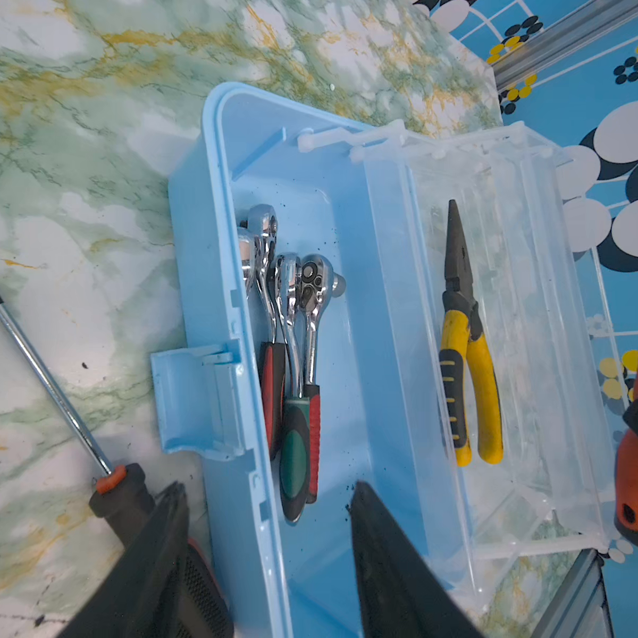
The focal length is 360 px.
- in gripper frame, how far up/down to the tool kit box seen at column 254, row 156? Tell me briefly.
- Go 0.06 metres up.
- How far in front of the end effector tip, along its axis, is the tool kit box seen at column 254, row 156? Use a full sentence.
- Along the tool axis, the tool kit box seen at column 254, row 156 sits beyond the tool tip by 0.17 metres.
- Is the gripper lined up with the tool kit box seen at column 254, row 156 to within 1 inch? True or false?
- false
